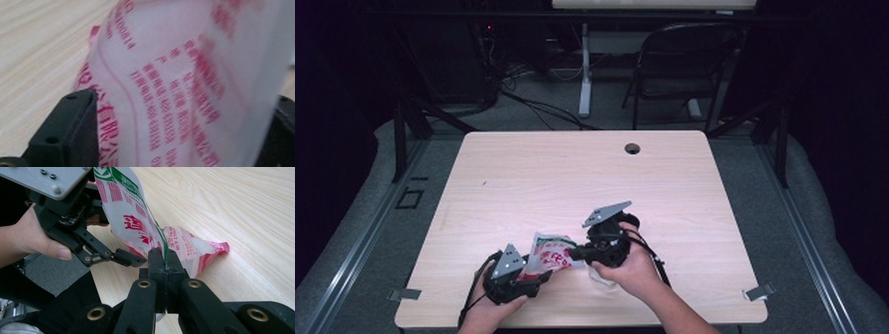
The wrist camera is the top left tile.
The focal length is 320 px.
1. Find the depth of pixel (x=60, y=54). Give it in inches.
7.6
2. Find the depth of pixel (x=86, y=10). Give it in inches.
8.7
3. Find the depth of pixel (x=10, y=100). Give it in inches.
6.8
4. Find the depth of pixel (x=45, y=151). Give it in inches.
2.9
